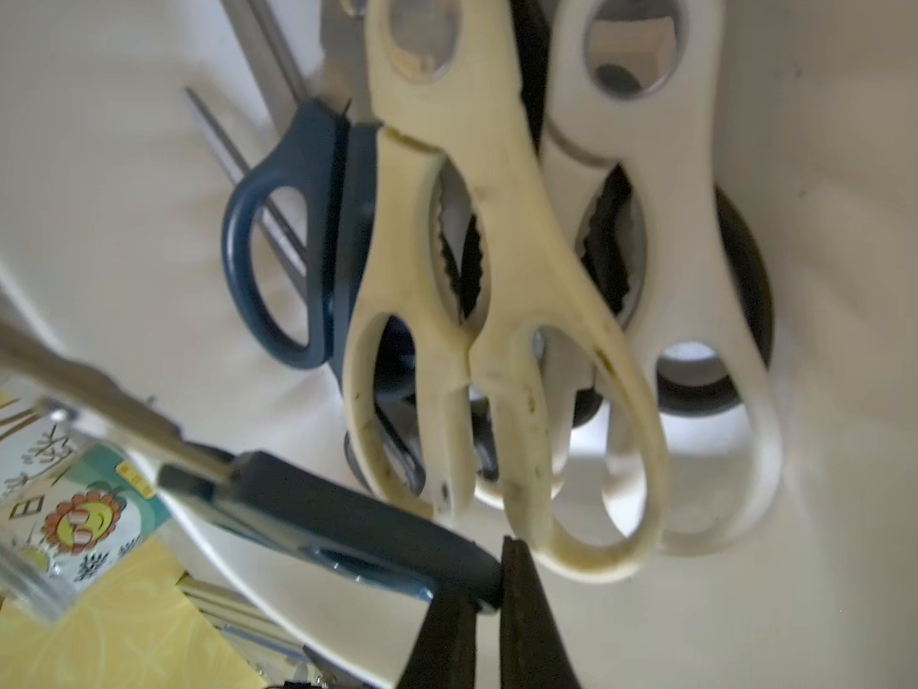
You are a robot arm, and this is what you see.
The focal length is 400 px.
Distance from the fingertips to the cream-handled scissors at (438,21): 10.2 cm.
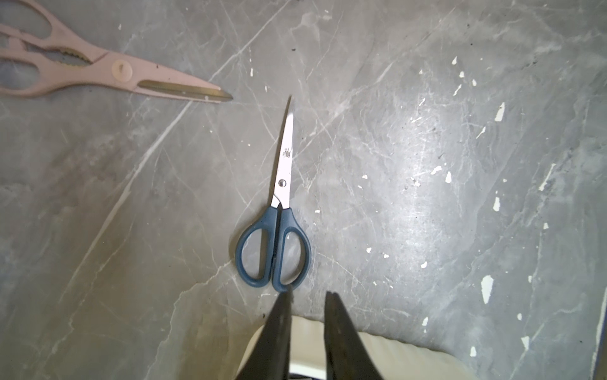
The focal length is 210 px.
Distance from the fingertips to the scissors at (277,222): 10.4 cm.
